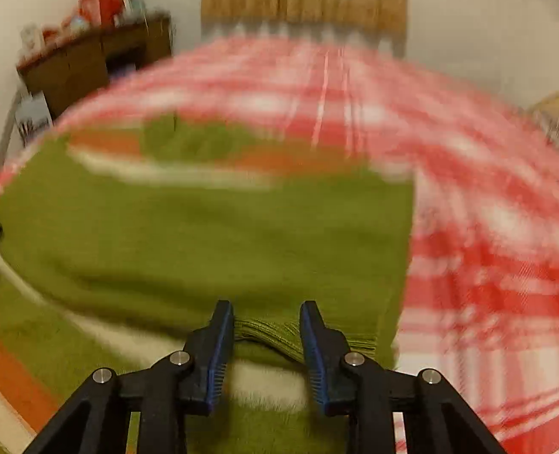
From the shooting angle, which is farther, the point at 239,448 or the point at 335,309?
the point at 335,309

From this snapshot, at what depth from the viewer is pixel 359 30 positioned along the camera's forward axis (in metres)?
1.449

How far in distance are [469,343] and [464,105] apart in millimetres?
656

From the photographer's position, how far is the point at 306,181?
0.644 ft

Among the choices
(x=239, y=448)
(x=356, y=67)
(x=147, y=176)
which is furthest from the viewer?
(x=356, y=67)

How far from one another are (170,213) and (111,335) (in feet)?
0.297

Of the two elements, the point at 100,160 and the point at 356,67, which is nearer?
the point at 100,160

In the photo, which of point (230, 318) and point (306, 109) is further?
point (306, 109)

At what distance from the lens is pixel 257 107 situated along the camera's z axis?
0.322 meters

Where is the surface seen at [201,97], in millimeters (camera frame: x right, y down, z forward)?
(-113, -195, 346)

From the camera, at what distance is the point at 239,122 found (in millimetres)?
284

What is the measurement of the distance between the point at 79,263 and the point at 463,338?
9.71 inches

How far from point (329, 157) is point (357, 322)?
0.157m

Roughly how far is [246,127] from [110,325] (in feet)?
0.768

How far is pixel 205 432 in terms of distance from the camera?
87mm

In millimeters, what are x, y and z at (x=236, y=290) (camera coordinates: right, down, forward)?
(-22, 33, 132)

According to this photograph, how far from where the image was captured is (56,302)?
118 mm

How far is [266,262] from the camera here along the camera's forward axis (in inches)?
5.75

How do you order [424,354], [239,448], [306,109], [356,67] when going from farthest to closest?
[356,67]
[306,109]
[424,354]
[239,448]

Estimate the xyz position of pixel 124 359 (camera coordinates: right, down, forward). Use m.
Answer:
(-0.079, 0.067, 0.105)

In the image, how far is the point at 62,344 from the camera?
0.333 ft

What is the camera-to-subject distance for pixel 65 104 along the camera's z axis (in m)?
1.039
